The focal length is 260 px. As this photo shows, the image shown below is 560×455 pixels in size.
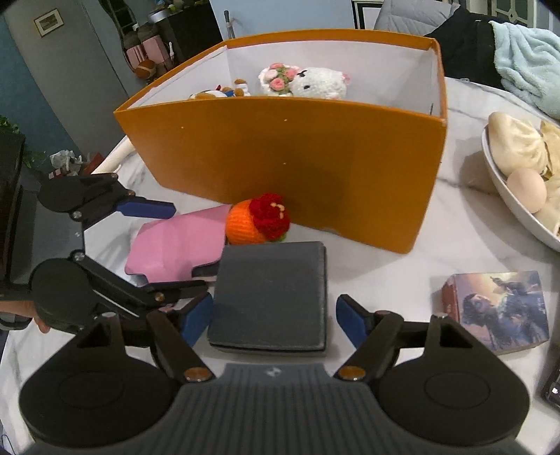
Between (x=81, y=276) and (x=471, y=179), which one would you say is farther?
(x=471, y=179)

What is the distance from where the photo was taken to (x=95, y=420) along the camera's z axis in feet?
0.109

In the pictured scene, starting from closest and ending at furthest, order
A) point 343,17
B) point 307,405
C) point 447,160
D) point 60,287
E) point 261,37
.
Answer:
point 307,405 → point 60,287 → point 447,160 → point 261,37 → point 343,17

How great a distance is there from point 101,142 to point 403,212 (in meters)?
2.474

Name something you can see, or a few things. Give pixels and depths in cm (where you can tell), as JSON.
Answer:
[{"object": "picture-printed card pack", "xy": [497, 312]}, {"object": "wallet", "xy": [175, 245], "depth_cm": 21.1}, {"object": "dark grey box", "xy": [271, 294], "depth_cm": 13.6}, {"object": "crocheted orange ball", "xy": [257, 221], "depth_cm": 18.5}, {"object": "orange box", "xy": [298, 158], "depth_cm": 15.9}]

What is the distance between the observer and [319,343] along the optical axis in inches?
4.48

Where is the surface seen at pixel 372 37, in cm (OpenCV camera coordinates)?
(11.0, -22.7, 22.3)

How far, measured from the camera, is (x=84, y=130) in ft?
5.372

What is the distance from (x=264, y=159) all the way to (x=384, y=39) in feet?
0.720

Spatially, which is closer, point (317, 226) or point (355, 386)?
point (355, 386)

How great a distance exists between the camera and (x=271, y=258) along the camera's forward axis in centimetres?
15.3

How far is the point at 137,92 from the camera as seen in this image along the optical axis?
208.0 cm

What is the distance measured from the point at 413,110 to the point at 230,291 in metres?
0.301

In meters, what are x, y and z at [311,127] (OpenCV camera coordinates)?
(0.019, -0.059, 0.135)

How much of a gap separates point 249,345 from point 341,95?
25.7 cm

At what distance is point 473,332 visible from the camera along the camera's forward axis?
0.118 m

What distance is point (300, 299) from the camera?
0.130 meters

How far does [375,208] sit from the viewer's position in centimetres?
16.0
